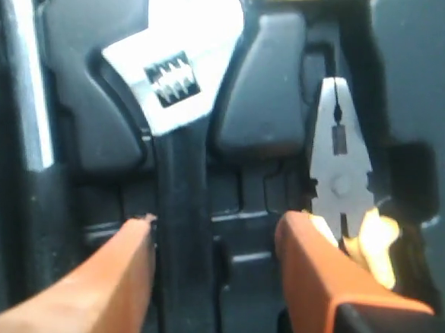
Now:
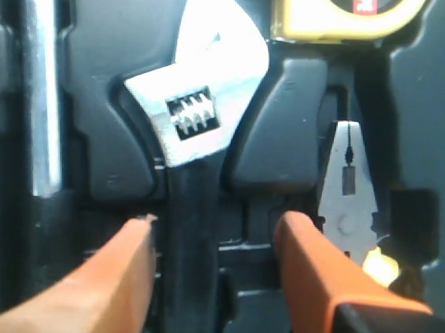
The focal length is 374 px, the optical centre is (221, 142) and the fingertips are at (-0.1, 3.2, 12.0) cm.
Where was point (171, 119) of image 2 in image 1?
[152, 87]
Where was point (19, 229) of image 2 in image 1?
[18, 204]
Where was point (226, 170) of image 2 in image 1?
[211, 136]
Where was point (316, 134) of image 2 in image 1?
[299, 93]
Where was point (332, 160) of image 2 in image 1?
[319, 119]
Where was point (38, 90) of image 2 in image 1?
[22, 68]
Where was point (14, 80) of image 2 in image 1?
out of view
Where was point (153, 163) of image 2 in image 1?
[140, 134]
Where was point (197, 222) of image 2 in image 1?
[187, 190]
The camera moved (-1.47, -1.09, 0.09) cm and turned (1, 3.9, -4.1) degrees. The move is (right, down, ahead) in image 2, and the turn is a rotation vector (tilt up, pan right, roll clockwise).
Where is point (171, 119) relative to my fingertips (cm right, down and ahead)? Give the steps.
Same point in image 1: (152, 87)
Lens distortion: small
With the camera's turn undone = (152, 87) rotated by (-1, -3.9, 4.1) degrees = (129, 87)
Parallax in x = 129 - 171 = -42 px
Pixels from centre = 129 - 221 = -92 px
Depth = (focal length * move right - pixels from centre * move ahead) / parallax = (374 * (-1.47) - (-92) * 0.09) / (-42) = (-549.78 - (-8.28)) / (-42) = -541.5 / (-42) = 12.9 cm
Right of the camera = (x - centre x) * depth / focal length = (171 - 221) * 12.9 / 374 = -1.7 cm
Down from the camera = (y - centre y) * depth / focal length = (119 - 142) * 12.9 / 374 = -0.8 cm
From the fingertips = (right, down, depth) - fingertips = (-1.7, -0.8, 12.9) - (-0.1, 3.2, 12.0) = (-1.6, -4.0, 0.9) cm
Would the fingertips close on that exact spot? no
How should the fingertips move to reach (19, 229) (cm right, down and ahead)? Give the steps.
Same point in image 1: (18, 204)
Lens distortion: small
With the camera's turn undone = (18, 204) rotated by (-1, -3.9, 4.1) degrees = (-21, 197)
Parallax in x = -21 - 19 = -40 px
Pixels from centre = -21 - 221 = -242 px
Depth = (focal length * move right - pixels from centre * move ahead) / parallax = (374 * (-1.47) - (-242) * 0.09) / (-40) = (-549.78 - (-21.78)) / (-40) = -528 / (-40) = 13.2 cm
Right of the camera = (x - centre x) * depth / focal length = (19 - 221) * 13.2 / 374 = -7.1 cm
Down from the camera = (y - centre y) * depth / focal length = (229 - 142) * 13.2 / 374 = 3.1 cm
From the fingertips = (right, down, depth) - fingertips = (-7.1, 3.1, 13.2) - (-0.1, 3.2, 12.0) = (-7.0, -0.1, 1.2) cm
Would the fingertips close on that exact spot? no
